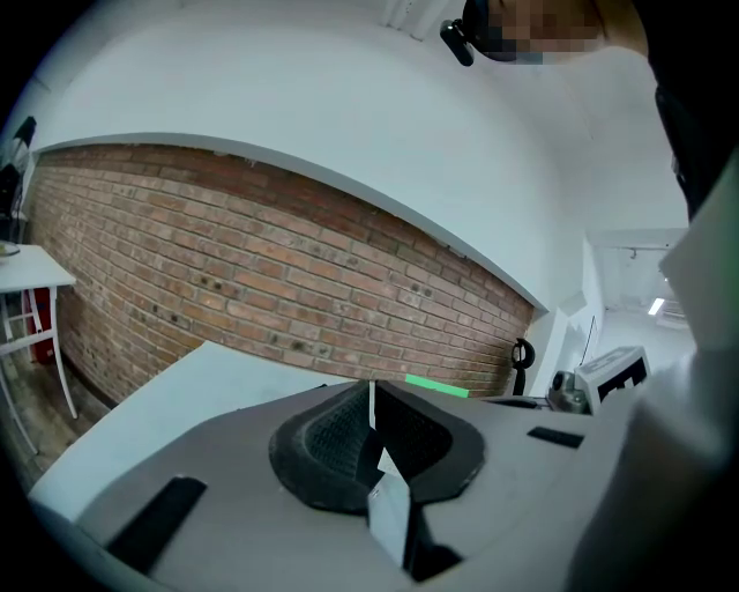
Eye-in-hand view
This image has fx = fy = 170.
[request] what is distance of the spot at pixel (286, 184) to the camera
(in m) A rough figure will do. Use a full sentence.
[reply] Looking through the camera, the spot at pixel (286, 184) is about 0.52 m away.
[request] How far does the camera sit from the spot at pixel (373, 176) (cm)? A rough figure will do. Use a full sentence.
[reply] The distance from the camera to the spot at pixel (373, 176) is 47 cm.
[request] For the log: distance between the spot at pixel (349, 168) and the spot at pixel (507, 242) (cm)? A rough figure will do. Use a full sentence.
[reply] The distance from the spot at pixel (349, 168) to the spot at pixel (507, 242) is 77 cm.
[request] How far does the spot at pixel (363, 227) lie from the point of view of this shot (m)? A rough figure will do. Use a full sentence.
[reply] In camera coordinates, the spot at pixel (363, 227) has a depth of 0.62 m.
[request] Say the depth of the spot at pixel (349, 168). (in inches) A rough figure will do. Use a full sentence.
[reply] From the viewpoint of this photo, the spot at pixel (349, 168) is 18 in away.
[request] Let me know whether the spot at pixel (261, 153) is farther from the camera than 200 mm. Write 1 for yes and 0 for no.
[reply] 1
